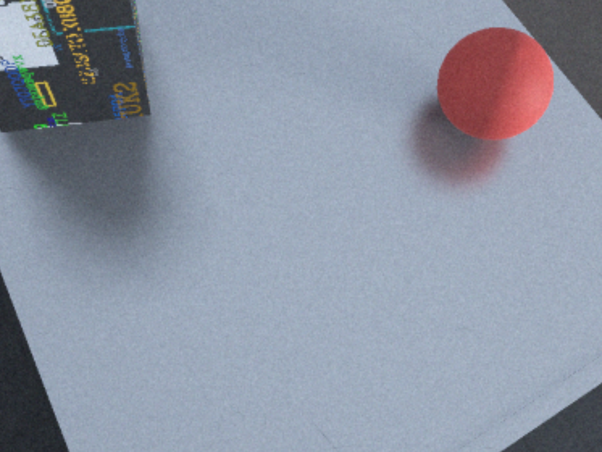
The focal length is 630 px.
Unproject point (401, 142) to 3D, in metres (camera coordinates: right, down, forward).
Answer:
(0.053, -0.044, 0.332)

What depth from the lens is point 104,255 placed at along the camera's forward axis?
0.956ft

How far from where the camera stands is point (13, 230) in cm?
29.1

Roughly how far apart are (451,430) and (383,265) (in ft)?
0.255

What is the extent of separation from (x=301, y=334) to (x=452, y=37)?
0.197 metres

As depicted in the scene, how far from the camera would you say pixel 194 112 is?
0.325 metres

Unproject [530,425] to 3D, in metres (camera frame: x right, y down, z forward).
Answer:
(0.101, 0.087, 0.286)

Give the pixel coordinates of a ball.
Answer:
[494, 83]

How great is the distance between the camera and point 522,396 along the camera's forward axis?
0.954ft

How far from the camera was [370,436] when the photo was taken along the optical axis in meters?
0.277

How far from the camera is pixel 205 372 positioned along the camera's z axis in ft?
0.913

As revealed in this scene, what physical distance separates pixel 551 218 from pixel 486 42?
0.097 m

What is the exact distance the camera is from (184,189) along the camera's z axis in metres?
0.308

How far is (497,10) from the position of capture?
37.5 cm
